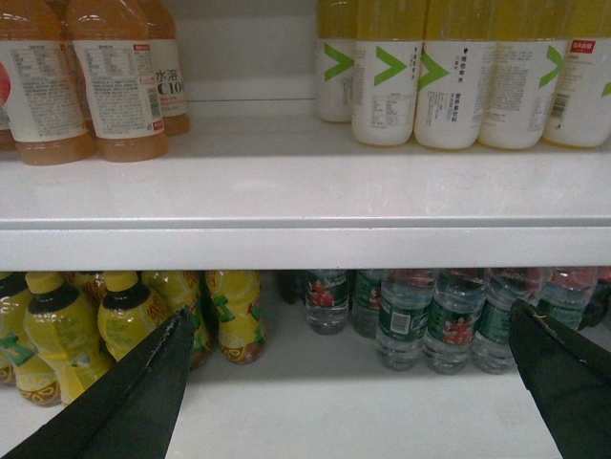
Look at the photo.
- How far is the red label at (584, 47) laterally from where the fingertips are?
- 0.240 meters right
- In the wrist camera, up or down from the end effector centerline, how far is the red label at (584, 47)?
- 0.045 meters up
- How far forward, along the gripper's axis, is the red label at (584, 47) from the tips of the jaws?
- About 0.314 meters
